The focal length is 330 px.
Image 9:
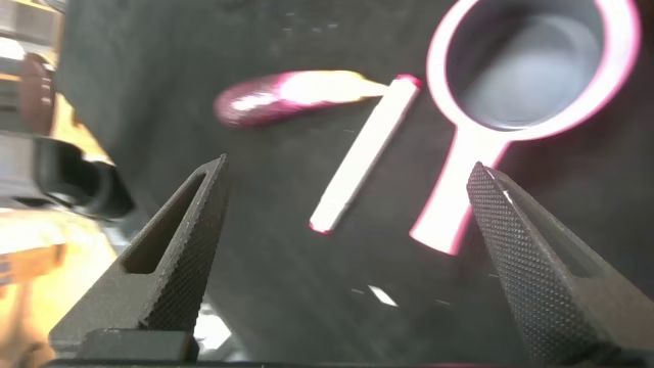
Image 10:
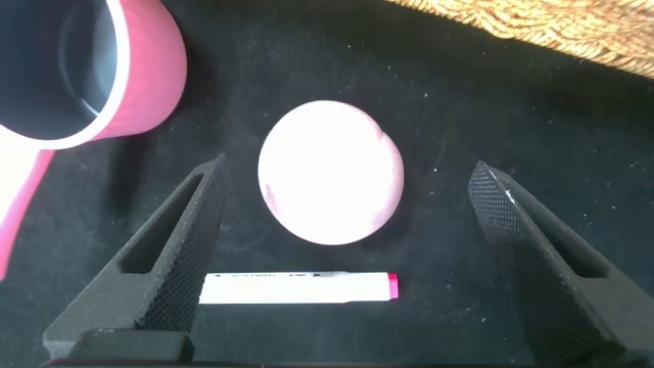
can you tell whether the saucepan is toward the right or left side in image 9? right
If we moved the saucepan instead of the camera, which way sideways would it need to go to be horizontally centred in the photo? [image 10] right
